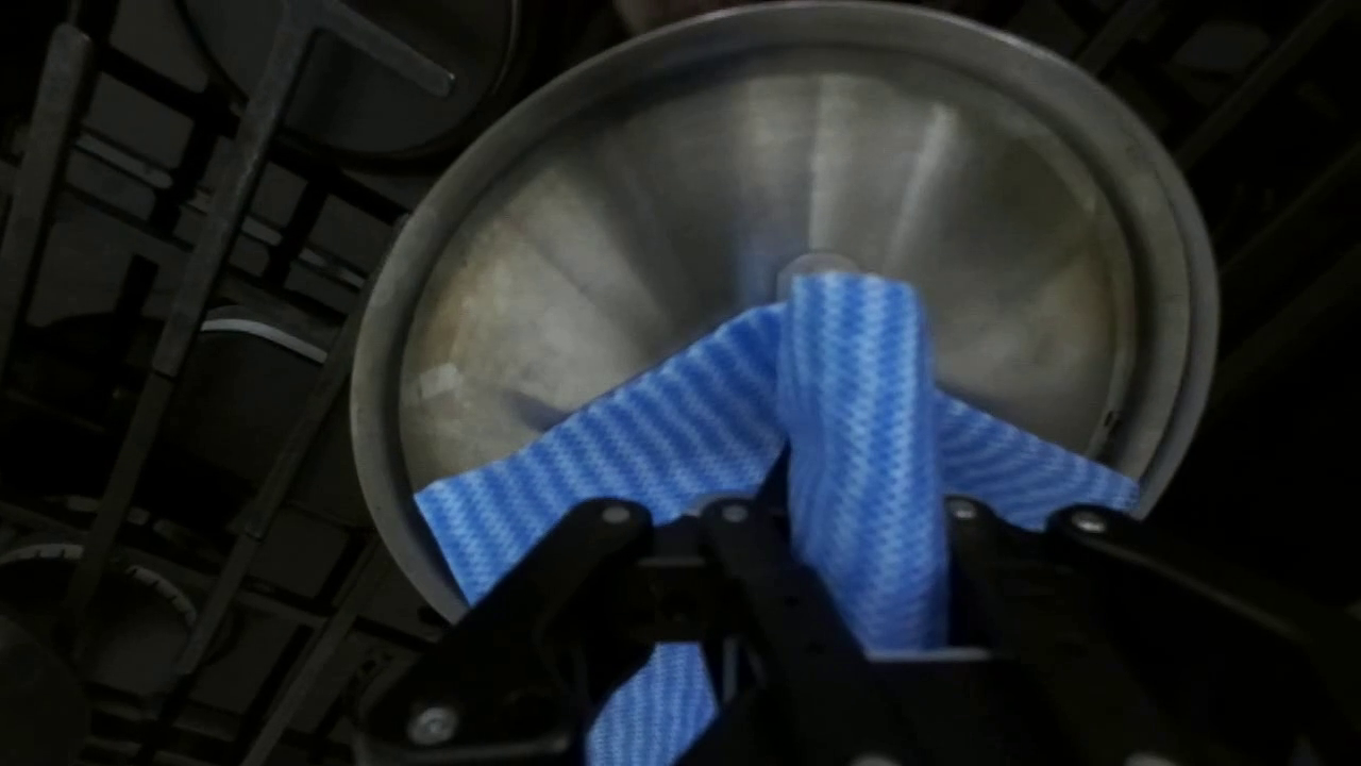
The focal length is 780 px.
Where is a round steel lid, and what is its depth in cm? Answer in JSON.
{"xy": [639, 307], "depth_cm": 19.2}
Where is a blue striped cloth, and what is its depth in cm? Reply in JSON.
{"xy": [861, 393], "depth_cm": 13.1}
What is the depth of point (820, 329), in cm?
13.7
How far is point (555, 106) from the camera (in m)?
0.171
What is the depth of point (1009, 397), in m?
0.196
